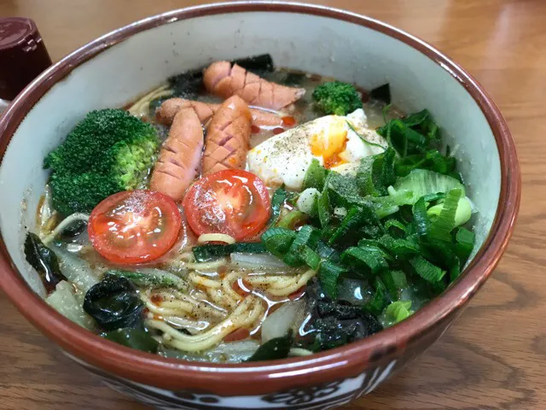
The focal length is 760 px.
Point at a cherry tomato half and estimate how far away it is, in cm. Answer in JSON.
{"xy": [134, 226], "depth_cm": 29.3}
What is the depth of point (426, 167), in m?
0.307
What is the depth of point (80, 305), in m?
0.273
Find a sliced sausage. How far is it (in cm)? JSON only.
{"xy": [209, 111], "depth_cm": 34.8}
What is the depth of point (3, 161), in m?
0.281
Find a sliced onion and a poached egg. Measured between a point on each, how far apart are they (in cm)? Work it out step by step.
Sliced onion: at (258, 261), depth ≈ 29.0 cm
Poached egg: at (316, 146), depth ≈ 32.6 cm
Difference in the image plane ≈ 5.3 cm
Depth difference = 32.6 − 29.0 = 3.6 cm
Distance = √(difference in the image plane² + depth difference²) = √(5.3² + 3.6²) = 6.4 cm
